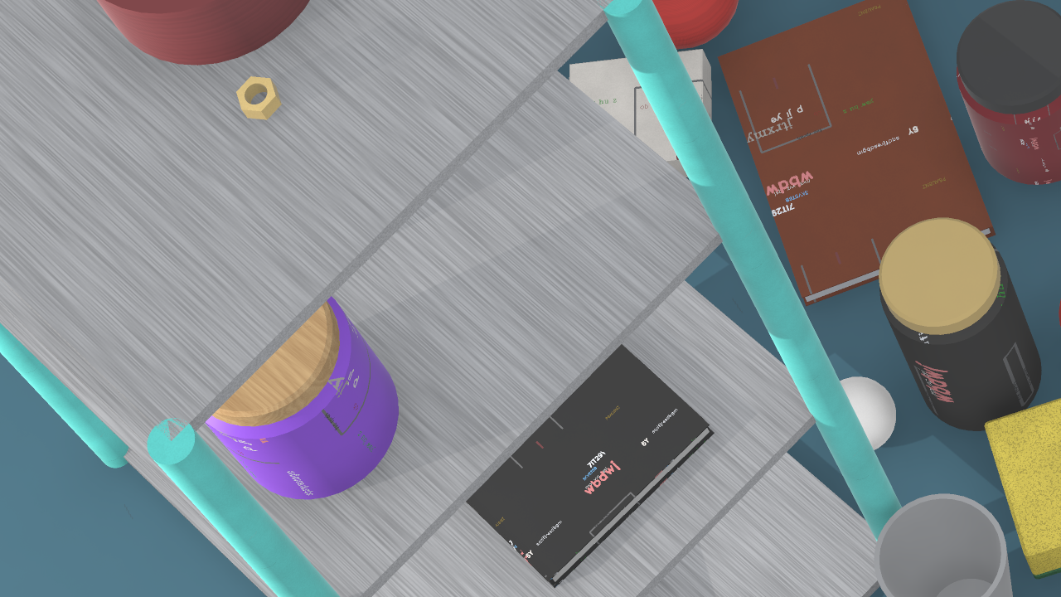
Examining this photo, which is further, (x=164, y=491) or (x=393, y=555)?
(x=164, y=491)

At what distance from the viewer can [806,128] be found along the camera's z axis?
2.455 meters

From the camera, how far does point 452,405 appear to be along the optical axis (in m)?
1.933

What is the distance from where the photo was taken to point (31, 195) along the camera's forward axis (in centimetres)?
177.2

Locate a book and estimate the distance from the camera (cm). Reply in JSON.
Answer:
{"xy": [850, 141], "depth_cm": 244.4}

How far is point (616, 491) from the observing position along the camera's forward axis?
6.985ft

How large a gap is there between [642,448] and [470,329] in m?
0.217

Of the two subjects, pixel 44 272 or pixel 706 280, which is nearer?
pixel 44 272

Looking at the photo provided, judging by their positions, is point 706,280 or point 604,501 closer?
point 604,501

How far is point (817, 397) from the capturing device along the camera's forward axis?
210.2cm

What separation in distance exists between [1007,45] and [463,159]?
68.3 cm

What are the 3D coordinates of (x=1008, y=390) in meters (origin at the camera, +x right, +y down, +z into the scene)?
(0.272, 0.053, 2.316)

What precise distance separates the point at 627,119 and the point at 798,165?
0.361ft

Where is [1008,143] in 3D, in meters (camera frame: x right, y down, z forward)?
(0.277, -0.090, 2.362)

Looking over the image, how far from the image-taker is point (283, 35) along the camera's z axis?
1772 millimetres

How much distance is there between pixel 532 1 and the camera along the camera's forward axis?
1746mm

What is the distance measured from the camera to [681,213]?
1.943 m

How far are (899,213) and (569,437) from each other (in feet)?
1.162
